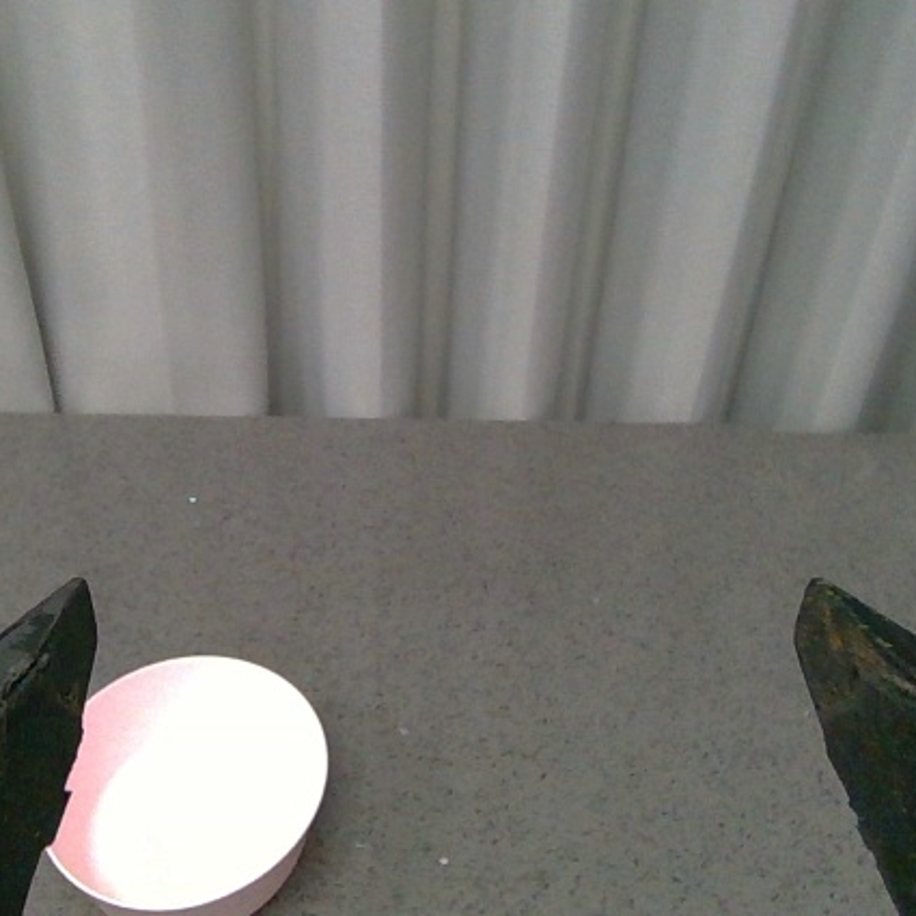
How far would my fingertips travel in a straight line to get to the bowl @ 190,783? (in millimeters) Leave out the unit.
365
